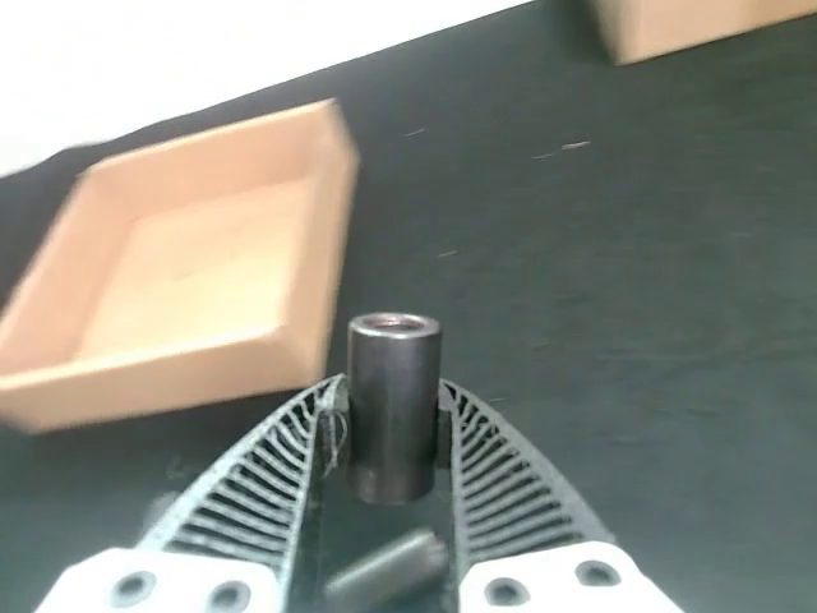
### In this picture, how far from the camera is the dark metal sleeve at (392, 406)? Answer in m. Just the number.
0.118

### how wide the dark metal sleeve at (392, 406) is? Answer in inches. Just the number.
0.7

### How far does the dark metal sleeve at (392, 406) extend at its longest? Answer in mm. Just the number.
40

